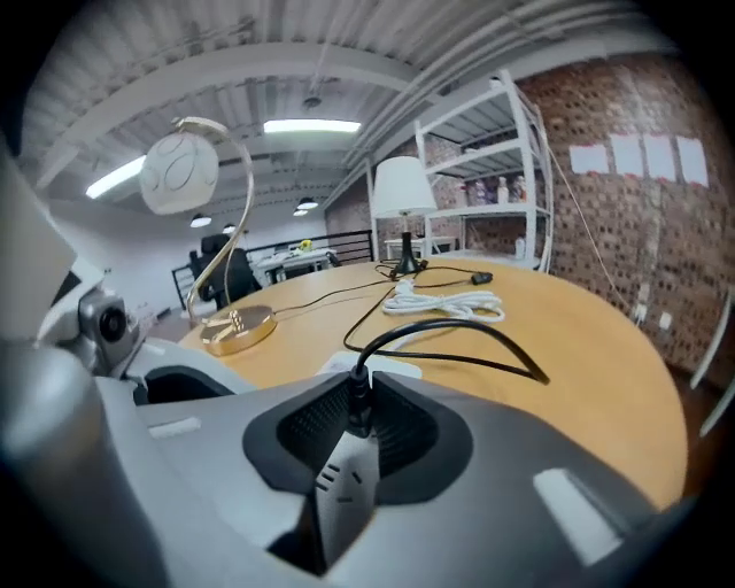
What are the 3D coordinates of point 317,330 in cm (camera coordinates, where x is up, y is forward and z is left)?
(-6.4, 27.2, 8.1)

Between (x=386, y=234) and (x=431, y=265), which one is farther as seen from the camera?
(x=386, y=234)

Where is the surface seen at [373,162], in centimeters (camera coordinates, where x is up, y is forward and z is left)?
(252.5, 295.7, -12.5)

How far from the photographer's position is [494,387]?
0.406 feet

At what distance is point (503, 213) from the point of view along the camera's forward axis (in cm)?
120.0

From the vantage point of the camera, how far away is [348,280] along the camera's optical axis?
0.549m

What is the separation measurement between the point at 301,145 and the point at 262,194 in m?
2.690

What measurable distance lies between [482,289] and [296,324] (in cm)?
39.1

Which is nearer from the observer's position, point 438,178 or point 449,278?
point 449,278

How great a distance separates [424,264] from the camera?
0.576 meters

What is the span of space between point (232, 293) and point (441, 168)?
81.46 inches

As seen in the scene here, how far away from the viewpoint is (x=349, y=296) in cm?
40.6

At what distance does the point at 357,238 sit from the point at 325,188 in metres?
2.377

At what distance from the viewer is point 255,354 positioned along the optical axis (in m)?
0.217

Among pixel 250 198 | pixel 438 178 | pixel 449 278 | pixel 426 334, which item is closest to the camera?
pixel 426 334

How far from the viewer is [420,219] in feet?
7.305

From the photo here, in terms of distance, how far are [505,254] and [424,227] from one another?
1124 mm

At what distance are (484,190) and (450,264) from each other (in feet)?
3.077

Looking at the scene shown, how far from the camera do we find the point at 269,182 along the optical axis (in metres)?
3.304

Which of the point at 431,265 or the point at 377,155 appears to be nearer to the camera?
the point at 431,265

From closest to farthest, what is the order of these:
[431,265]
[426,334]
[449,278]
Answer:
[426,334] → [449,278] → [431,265]

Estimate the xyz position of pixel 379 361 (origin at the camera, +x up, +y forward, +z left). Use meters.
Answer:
(-0.064, 0.149, -0.011)

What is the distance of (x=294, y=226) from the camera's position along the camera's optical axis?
468.5 centimetres
